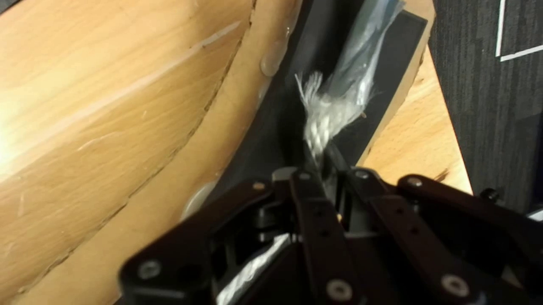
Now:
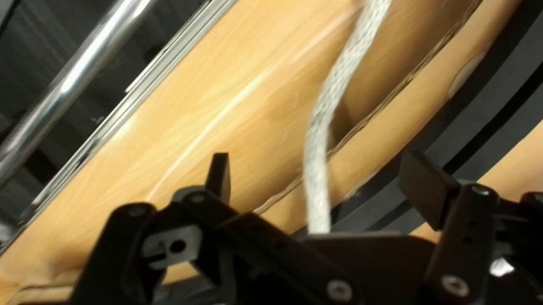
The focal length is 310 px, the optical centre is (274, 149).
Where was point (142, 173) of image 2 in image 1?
out of view
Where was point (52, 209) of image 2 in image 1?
out of view
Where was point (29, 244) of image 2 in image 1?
out of view
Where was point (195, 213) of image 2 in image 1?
on the gripper
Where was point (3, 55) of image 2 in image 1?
out of view
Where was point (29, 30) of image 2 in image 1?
out of view
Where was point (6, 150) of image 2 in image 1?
out of view
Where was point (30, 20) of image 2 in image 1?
out of view
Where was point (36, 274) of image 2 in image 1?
out of view
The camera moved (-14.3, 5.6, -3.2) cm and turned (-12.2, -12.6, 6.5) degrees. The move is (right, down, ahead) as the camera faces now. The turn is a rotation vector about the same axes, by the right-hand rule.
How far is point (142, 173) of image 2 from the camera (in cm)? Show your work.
Same point in image 1: out of view, so can't triangulate
Estimated depth ≈ 31.4 cm
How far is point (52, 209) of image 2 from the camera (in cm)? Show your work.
Same point in image 1: out of view, so can't triangulate
Estimated depth ≈ 32.5 cm
